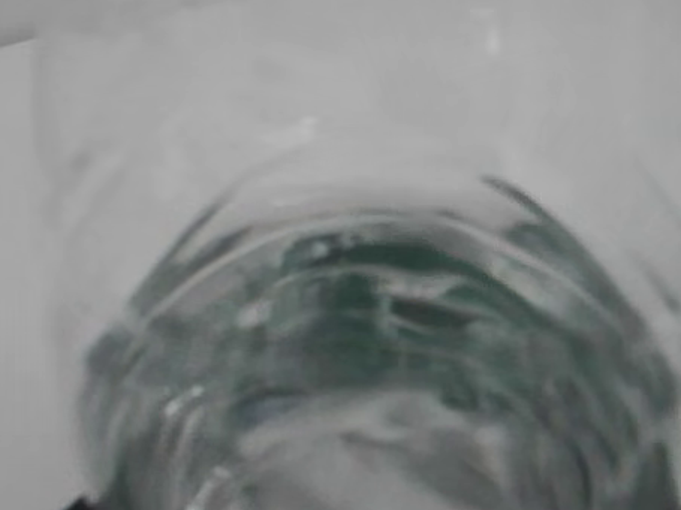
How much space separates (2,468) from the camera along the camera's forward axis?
171 millimetres

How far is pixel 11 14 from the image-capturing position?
39.1cm

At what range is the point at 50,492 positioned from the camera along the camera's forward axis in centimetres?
16.7

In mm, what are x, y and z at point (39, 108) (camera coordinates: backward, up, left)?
(-333, 66, 135)

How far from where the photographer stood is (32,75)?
1.168ft

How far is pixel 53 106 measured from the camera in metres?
0.336

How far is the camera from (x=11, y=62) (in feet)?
1.204

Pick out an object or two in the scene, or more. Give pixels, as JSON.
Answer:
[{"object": "bottle", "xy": [395, 364]}]

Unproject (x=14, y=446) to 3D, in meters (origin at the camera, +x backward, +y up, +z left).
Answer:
(-0.177, -0.045, 0.077)

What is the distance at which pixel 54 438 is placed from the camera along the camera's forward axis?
0.587 ft

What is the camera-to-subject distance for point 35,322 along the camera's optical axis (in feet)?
0.699
